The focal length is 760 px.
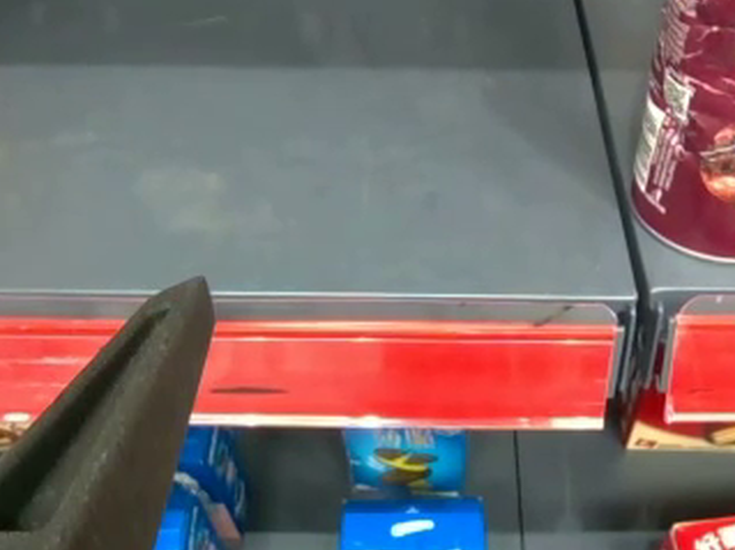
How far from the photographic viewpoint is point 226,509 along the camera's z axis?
1.908 ft

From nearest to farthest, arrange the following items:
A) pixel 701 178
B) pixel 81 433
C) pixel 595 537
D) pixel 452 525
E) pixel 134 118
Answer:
pixel 81 433
pixel 701 178
pixel 134 118
pixel 452 525
pixel 595 537

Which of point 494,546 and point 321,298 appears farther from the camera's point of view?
point 494,546

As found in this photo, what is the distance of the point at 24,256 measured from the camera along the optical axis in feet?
0.900

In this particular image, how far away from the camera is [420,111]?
0.317m

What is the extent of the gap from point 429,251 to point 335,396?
0.059m

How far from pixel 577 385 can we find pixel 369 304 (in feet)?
0.248

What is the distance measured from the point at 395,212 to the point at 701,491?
481 mm

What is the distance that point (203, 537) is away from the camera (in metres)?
0.535

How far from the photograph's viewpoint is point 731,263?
0.827ft

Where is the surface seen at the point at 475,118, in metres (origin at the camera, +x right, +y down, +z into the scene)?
(0.045, -0.064, 0.312)

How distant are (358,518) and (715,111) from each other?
364mm

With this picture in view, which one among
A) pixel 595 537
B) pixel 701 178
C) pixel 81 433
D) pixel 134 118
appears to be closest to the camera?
pixel 81 433

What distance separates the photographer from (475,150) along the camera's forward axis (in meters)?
0.299

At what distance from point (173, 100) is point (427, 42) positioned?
0.378 feet

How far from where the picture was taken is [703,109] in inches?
8.60

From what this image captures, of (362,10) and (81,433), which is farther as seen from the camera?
(362,10)

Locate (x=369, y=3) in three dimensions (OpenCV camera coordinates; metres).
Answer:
(0.002, -0.132, 0.378)

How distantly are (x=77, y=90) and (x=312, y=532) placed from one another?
401 mm

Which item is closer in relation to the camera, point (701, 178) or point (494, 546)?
point (701, 178)

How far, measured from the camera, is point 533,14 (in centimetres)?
36.3

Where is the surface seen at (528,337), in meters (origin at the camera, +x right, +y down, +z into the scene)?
(0.053, 0.021, 0.243)

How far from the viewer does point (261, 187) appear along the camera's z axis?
291 millimetres
